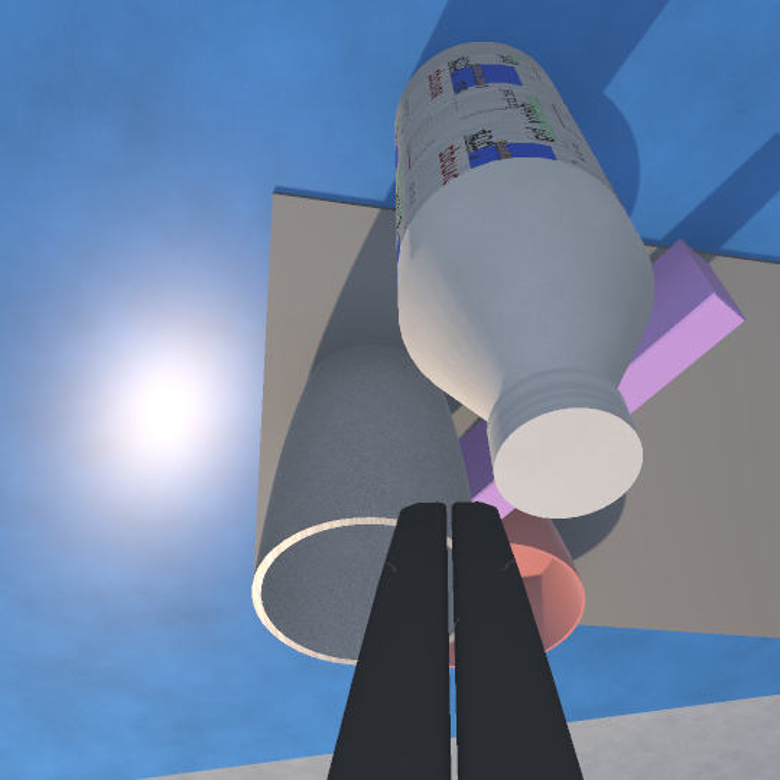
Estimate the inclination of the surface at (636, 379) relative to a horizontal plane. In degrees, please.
0 degrees
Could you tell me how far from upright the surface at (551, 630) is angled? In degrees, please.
7 degrees
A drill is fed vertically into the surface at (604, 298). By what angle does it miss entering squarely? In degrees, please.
63 degrees
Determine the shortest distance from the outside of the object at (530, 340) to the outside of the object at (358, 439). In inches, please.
2.6 inches
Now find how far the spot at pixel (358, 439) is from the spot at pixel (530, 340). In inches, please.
5.8 inches
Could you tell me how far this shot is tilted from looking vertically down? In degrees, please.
37 degrees
